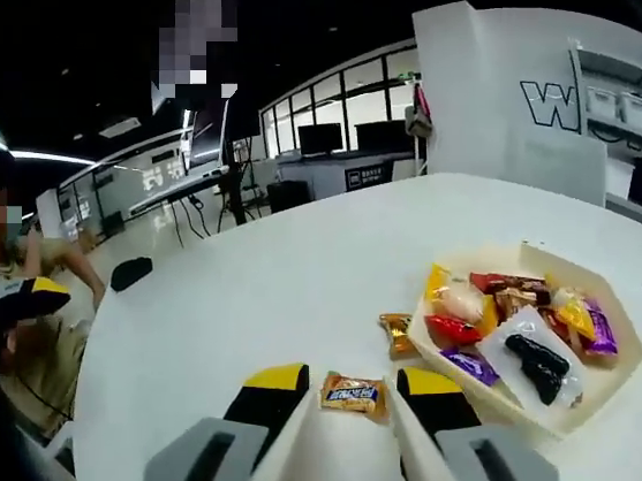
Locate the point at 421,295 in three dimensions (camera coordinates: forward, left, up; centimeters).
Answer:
(21.4, -9.5, -5.2)

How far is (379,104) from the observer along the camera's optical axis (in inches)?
130.14

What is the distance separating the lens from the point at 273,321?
213 mm

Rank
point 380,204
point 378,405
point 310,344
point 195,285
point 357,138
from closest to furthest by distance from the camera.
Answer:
point 378,405 < point 310,344 < point 195,285 < point 380,204 < point 357,138

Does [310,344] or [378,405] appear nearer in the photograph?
[378,405]

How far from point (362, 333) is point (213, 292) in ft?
0.628

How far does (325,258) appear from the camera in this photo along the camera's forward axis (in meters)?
0.317

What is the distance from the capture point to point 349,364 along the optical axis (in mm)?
155

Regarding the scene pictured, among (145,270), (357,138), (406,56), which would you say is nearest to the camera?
(145,270)

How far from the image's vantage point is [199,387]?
0.146 meters

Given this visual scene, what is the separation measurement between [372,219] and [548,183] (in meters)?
2.297

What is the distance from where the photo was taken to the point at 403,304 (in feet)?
0.675

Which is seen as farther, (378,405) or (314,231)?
(314,231)

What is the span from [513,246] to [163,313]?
0.418 meters

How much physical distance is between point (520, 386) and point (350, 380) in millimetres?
110

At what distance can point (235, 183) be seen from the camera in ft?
2.313

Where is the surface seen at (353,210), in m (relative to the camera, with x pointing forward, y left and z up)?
(0.512, -0.068, 0.065)

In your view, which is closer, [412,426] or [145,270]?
[412,426]

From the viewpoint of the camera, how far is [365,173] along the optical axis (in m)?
2.159

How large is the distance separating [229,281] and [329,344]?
6.93 inches

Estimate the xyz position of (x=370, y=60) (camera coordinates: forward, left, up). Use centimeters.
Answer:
(306.9, -68.0, 293.9)

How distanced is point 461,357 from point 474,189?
2.111 ft

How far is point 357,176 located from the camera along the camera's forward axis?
6.976 feet
